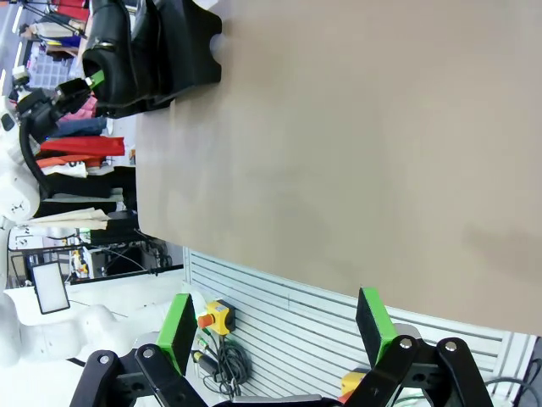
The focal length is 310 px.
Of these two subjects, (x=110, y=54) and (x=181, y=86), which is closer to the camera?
(x=110, y=54)

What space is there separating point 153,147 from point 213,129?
1.110 feet

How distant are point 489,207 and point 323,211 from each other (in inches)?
9.16

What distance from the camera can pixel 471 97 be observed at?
10.78 inches

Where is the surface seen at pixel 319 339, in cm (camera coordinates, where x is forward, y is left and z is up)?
(63.8, -10.9, -28.7)

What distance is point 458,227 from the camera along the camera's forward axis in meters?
0.301

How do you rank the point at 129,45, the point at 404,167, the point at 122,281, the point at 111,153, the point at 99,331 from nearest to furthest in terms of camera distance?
the point at 404,167
the point at 129,45
the point at 99,331
the point at 122,281
the point at 111,153

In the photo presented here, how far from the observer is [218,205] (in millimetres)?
637

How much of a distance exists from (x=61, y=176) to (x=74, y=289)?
3.048ft

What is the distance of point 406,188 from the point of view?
1.137 ft

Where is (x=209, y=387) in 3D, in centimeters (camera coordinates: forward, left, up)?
(98.5, 22.5, -64.8)

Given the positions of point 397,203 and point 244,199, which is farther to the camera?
point 244,199

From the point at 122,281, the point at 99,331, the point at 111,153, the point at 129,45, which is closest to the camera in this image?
the point at 129,45

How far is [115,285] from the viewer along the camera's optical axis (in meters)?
1.111

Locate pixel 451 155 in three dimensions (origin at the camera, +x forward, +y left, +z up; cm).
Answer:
(30.1, -20.4, 6.2)

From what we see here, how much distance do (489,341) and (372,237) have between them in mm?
279

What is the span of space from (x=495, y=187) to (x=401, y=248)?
139mm

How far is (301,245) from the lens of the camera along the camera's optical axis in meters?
0.478

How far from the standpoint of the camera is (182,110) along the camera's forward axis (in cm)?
73.1

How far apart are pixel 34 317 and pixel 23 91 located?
88.9 cm

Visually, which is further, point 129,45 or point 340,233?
point 129,45

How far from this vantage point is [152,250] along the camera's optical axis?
125.29 inches

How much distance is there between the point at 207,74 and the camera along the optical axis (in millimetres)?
575
